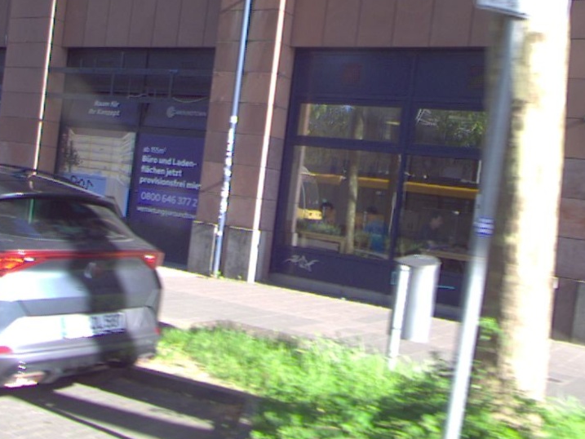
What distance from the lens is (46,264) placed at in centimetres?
468

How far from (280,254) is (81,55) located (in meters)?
6.32

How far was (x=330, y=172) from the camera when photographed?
16047 millimetres

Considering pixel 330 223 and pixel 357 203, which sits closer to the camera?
pixel 330 223

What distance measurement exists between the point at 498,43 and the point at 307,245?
9.66 meters

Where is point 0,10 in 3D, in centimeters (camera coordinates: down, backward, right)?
(-445, -1760, -648)

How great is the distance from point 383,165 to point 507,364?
45.0ft

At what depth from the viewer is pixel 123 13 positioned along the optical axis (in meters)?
15.6

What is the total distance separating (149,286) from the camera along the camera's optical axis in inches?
209

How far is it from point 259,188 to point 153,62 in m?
3.84

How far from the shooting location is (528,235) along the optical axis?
4.30 meters

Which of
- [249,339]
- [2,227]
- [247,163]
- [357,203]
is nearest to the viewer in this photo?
[2,227]

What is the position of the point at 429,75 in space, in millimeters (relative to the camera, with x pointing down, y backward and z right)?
(-2118, -12385, 2088)

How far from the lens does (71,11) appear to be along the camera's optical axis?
16379mm

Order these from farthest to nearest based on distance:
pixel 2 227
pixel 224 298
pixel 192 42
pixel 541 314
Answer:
pixel 192 42
pixel 224 298
pixel 2 227
pixel 541 314

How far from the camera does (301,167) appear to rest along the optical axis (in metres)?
15.1

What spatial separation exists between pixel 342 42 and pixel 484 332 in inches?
361

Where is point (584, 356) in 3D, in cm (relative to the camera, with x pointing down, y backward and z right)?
(154, -955, 341)

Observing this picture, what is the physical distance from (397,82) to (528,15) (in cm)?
906

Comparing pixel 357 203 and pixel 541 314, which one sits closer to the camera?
pixel 541 314

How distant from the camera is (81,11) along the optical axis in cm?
1621

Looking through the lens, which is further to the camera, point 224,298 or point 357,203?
point 357,203

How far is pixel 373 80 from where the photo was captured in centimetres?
1289
